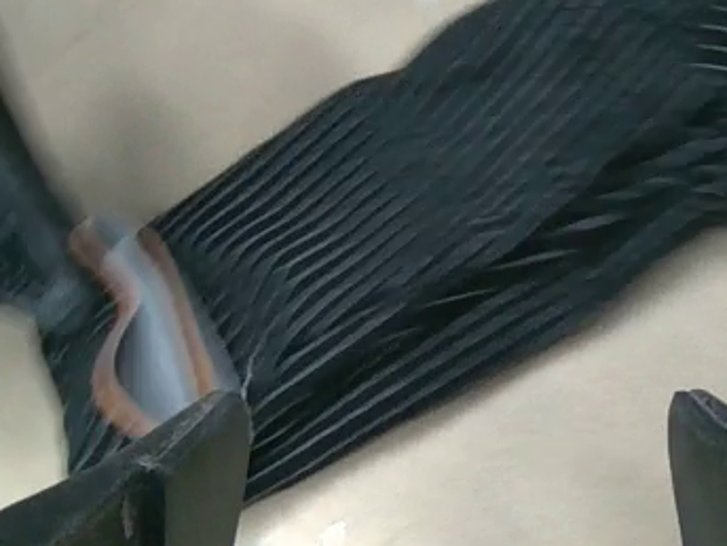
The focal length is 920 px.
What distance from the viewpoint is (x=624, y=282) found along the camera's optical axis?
9.18 inches

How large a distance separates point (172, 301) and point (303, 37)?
9.9 centimetres

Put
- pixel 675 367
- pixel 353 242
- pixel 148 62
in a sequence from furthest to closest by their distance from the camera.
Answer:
pixel 148 62 > pixel 353 242 > pixel 675 367

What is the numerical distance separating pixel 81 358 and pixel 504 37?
0.473ft

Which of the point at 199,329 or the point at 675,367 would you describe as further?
the point at 199,329

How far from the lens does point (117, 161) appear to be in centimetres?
30.6

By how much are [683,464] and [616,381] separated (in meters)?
0.096

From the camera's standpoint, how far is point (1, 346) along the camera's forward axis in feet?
0.978

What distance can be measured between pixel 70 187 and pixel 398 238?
0.407 feet

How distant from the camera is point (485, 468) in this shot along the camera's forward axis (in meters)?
0.234

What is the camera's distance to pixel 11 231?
24.2 cm

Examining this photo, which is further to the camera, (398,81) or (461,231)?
(398,81)

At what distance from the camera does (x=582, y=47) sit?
0.801 feet

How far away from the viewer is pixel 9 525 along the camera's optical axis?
0.094 m

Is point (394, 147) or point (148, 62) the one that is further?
point (148, 62)

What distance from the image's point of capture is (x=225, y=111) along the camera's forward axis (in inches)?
11.77

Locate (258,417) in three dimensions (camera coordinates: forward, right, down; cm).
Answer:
(24.4, -2.7, 3.8)

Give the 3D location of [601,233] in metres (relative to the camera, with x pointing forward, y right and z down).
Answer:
(0.231, 0.061, -0.010)

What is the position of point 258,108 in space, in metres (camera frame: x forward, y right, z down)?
(0.295, -0.032, -0.051)

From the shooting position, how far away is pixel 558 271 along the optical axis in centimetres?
23.3

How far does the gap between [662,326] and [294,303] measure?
0.319ft

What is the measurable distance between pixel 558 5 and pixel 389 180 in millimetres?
67

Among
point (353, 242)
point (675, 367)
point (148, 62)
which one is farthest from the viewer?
point (148, 62)
